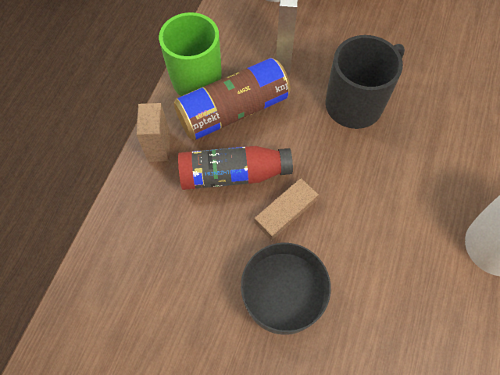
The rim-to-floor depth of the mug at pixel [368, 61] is 0.078 m.
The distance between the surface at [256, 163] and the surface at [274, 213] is 0.058 m.
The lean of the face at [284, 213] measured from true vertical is 90°.
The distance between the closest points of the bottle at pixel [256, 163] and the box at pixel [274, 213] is 0.010 m.
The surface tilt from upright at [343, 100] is 1°.
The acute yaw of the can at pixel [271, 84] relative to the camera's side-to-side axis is 28°.
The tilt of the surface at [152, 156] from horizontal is 90°.
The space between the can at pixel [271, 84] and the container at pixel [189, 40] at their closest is 0.005 m.
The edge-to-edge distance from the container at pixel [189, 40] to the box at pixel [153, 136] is 0.050 m.
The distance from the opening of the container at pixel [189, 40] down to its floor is 0.078 m.
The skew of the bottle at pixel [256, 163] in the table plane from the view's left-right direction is 6°.
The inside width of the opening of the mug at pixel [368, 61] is 0.067 m.
